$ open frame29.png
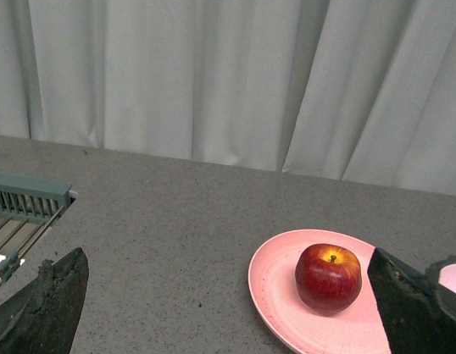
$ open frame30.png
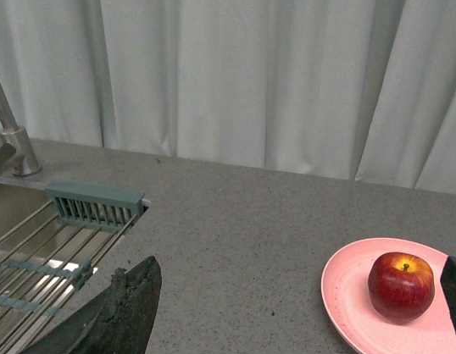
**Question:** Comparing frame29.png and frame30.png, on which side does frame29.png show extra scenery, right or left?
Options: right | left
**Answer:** right

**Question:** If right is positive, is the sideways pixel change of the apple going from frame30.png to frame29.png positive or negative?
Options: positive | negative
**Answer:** negative

